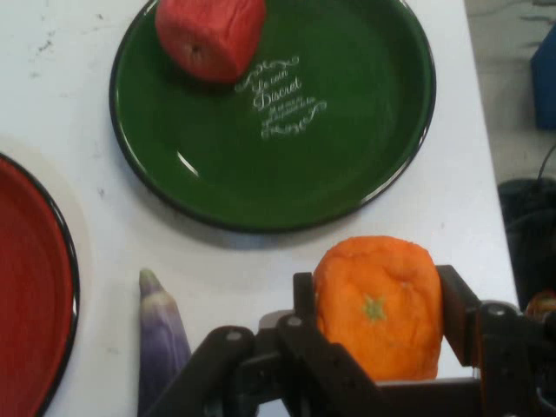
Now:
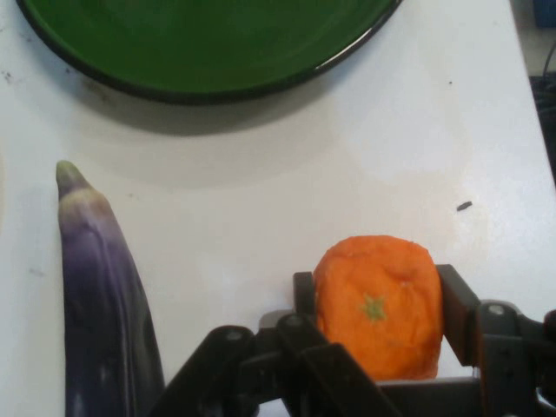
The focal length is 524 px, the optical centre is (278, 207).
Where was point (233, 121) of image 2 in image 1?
[273, 241]
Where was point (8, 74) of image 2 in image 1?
[102, 190]
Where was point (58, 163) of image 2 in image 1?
[141, 271]
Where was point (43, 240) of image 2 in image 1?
[121, 325]
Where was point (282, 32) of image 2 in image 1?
[315, 174]
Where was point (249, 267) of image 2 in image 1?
hidden
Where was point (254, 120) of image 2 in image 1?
[289, 241]
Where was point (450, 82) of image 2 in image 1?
[443, 224]
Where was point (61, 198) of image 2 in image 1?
[142, 298]
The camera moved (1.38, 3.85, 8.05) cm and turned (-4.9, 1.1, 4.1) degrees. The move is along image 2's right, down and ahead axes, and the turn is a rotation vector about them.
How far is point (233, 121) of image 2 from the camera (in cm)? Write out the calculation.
Match in image 1: (273, 241)
Lens distortion: small
Without the rotation = (273, 241) rotated by (4.9, -1.1, -4.1) degrees = (264, 197)
Disparity in y = 197 - 121 = 76 px
Pixels from centre = 197 - 207 = -10 px
Depth = (focal length * move down - pixels from centre * move ahead) / disparity = (524 * 3.85 - (-10) * 8.05) / 76 = (2017.4 - (-80.5)) / 76 = 2097.9 / 76 = 27.6 cm
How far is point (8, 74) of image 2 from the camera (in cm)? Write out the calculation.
Match in image 1: (102, 190)
Lens distortion: small
Without the rotation = (102, 190) rotated by (4.9, -1.1, -4.1) degrees = (87, 158)
Disparity in y = 158 - 74 = 84 px
Pixels from centre = 158 - 207 = -49 px
Depth = (focal length * move down - pixels from centre * move ahead) / disparity = (524 * 3.85 - (-49) * 8.05) / 84 = (2017.4 - (-394.45)) / 84 = 2411.85 / 84 = 28.7 cm
